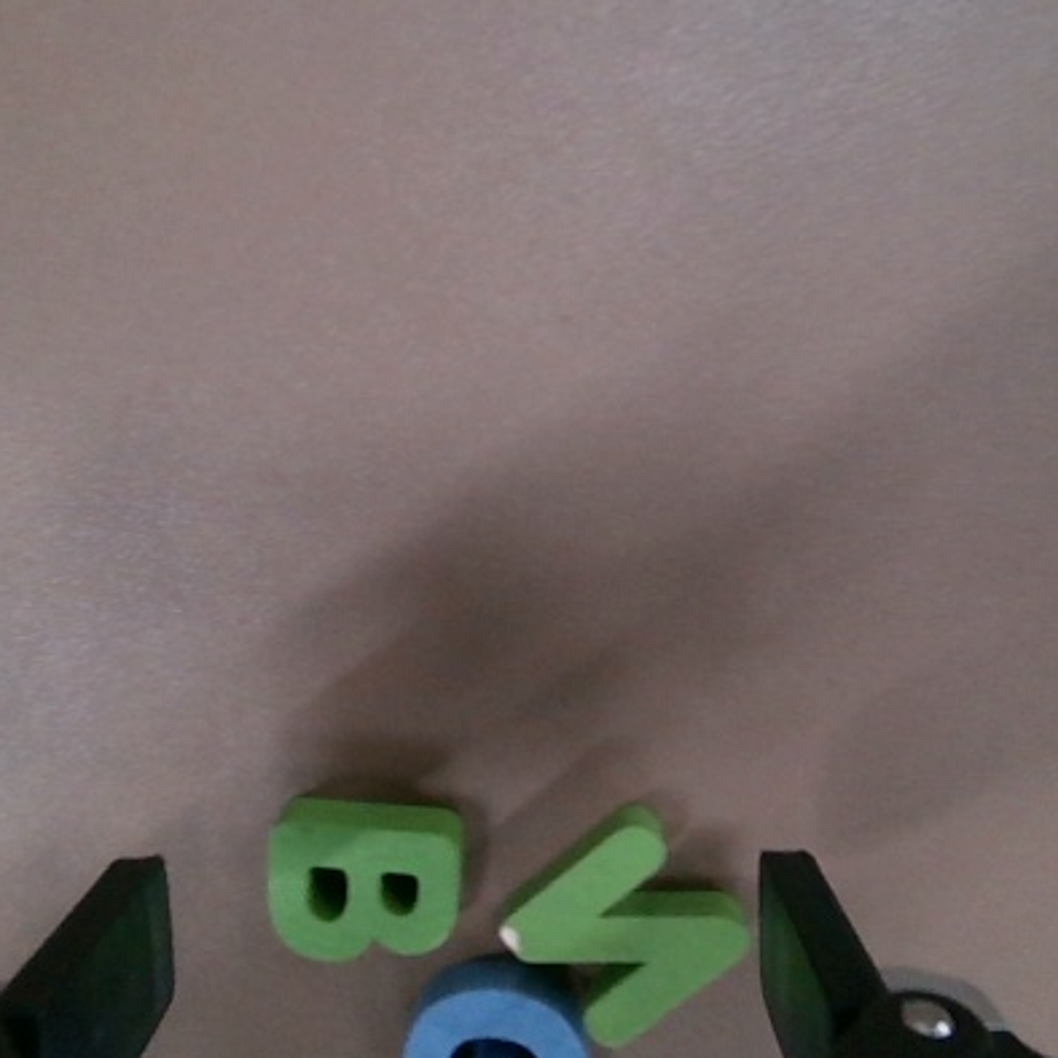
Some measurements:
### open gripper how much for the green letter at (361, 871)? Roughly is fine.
Approx. 0.03 meters.

